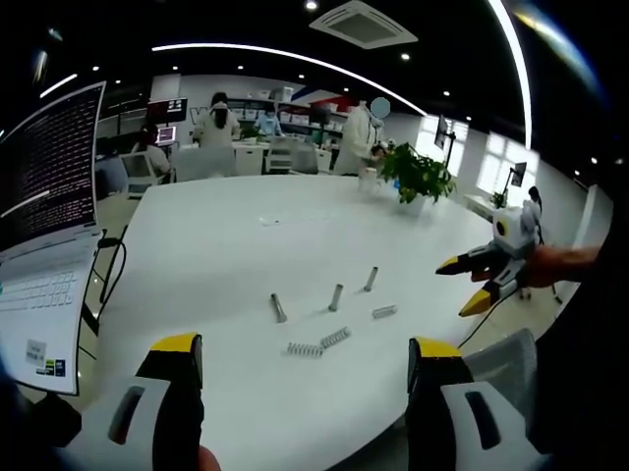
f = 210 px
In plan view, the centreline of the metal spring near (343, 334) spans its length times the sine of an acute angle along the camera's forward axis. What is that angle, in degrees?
about 33 deg

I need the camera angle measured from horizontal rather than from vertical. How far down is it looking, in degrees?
about 28 deg

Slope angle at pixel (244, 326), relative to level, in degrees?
about 0 deg

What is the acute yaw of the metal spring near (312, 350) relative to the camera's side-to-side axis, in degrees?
about 0 deg

